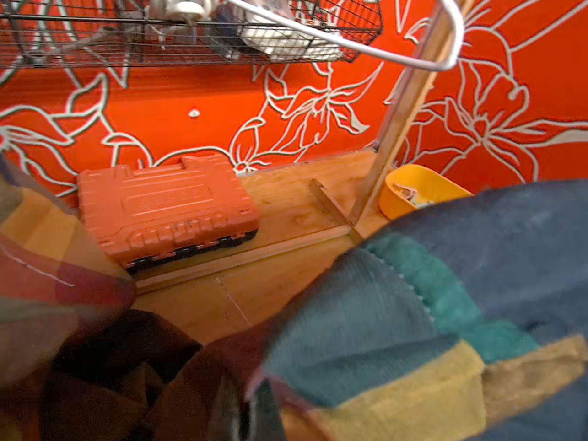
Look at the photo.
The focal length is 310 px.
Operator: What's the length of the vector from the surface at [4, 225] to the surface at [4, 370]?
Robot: 8.7 cm
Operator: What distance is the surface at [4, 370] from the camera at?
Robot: 12.0 cm
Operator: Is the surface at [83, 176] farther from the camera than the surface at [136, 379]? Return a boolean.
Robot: True
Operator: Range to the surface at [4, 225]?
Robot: 16.2 cm
